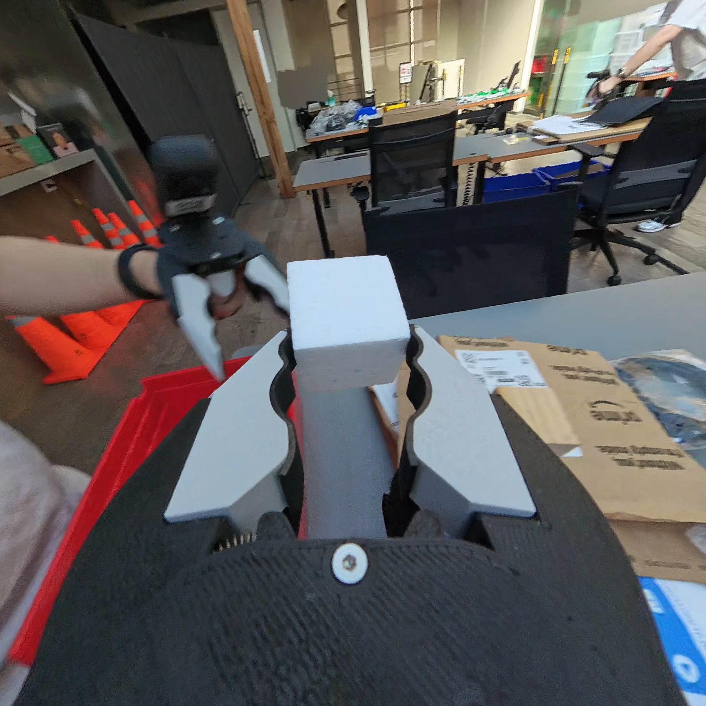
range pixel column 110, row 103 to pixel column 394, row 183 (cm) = 237.2
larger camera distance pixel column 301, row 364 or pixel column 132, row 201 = pixel column 132, row 201
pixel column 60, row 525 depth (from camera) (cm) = 31.5
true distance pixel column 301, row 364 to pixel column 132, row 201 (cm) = 327.3
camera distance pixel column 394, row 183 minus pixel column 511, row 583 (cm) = 166.4
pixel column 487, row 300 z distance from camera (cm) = 72.0
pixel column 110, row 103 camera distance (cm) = 232.4
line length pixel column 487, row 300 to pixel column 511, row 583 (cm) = 75.4
